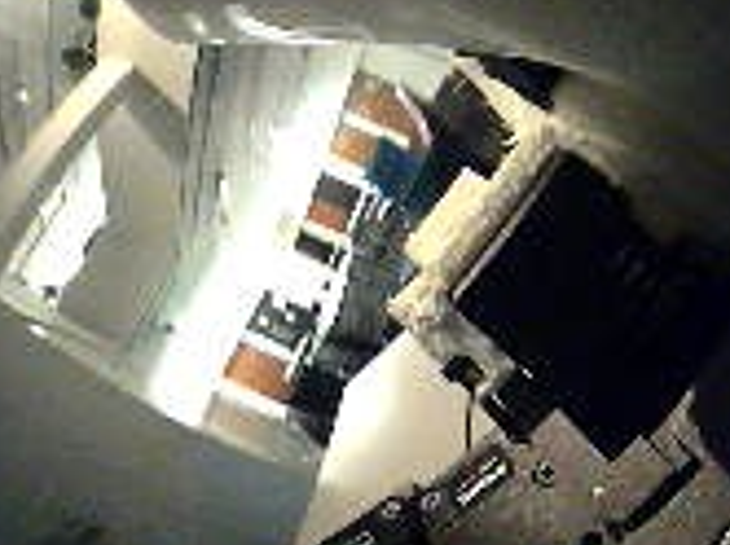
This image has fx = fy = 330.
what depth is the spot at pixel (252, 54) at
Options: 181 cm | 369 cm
369 cm
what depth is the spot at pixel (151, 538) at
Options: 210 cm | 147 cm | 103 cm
147 cm
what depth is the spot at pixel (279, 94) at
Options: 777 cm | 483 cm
483 cm
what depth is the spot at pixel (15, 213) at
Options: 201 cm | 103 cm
201 cm
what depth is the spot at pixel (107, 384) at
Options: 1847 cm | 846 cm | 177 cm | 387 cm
177 cm
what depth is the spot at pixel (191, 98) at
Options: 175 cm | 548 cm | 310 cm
310 cm
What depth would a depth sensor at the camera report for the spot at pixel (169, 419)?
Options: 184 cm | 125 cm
184 cm
